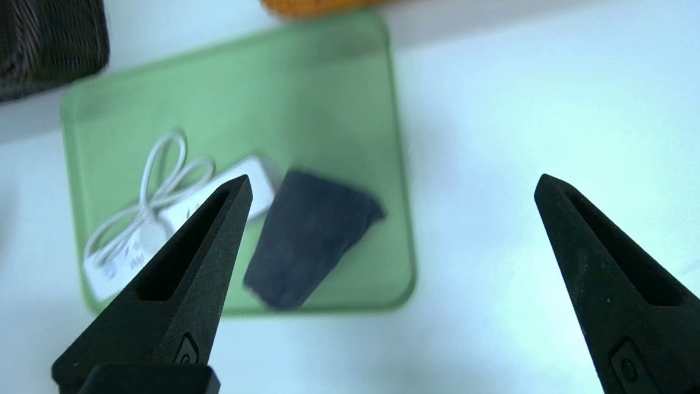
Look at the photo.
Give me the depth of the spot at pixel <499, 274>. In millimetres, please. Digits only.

303

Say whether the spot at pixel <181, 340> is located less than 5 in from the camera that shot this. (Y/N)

Y

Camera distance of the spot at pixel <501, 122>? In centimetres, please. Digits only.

30.2

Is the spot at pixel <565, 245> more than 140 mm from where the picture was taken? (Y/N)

N

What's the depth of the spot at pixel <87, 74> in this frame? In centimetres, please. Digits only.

40.7

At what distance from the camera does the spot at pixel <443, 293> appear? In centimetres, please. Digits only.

31.7

